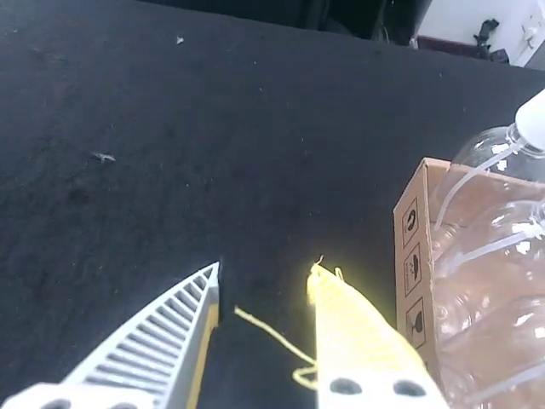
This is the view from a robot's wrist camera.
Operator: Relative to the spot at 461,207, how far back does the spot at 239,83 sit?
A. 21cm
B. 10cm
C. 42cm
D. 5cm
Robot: B. 10cm
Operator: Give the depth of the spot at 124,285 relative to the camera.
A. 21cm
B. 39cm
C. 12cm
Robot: A. 21cm
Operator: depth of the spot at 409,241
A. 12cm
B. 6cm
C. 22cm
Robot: C. 22cm
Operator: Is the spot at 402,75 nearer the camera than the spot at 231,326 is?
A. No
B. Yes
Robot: A. No
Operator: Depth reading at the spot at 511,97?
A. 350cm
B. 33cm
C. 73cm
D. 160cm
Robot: B. 33cm
